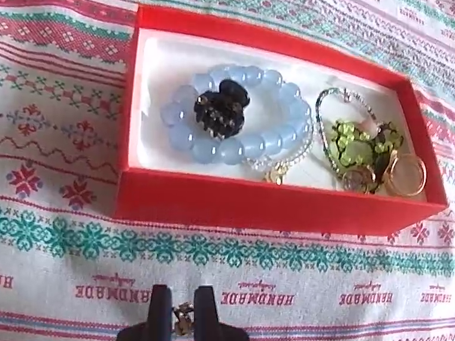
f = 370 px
Prompt: From this view, does the black hair clip appear narrower than 6.4 cm? (Y/N)
Response: Y.

Prompt: In the image, to move the black hair clip to the red box at [273, 205], is the direction down or up?
Response: Down.

